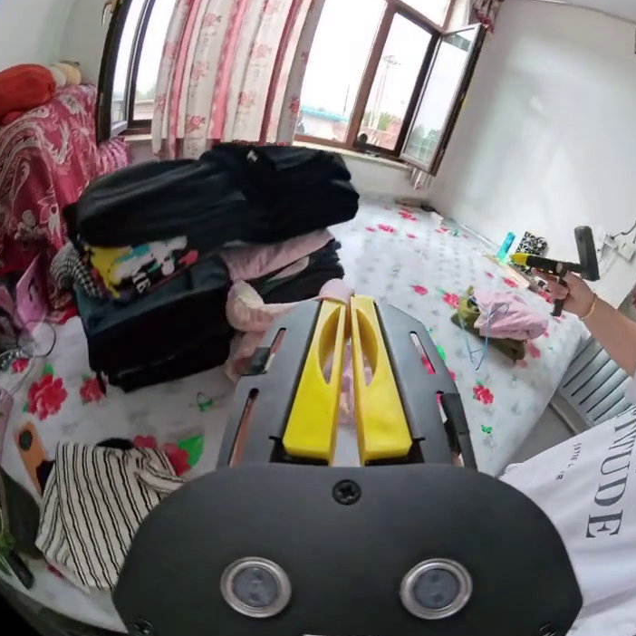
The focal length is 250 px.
Operator: Compare the depth of the spot at pixel (328, 130) and the spot at pixel (314, 256); which is closer to the camera?
Robot: spot at pixel (314, 256)
Operator: What's the length of the vector from the spot at pixel (328, 130) to the spot at pixel (284, 154)? Use inches. No need to be exact. Leave out the unit.
Robot: 74
Operator: What's the camera depth reading for the spot at pixel (284, 154)? Use inches. No need to be exact. Leave out the unit.
Robot: 21
Operator: Need the closer of the spot at pixel (149, 424) and the spot at pixel (178, 111) to the camera.
Robot: spot at pixel (149, 424)
Operator: Assess if the spot at pixel (424, 198) is at a larger distance from the camera than the spot at pixel (322, 118). (Y/N)
Robot: Y
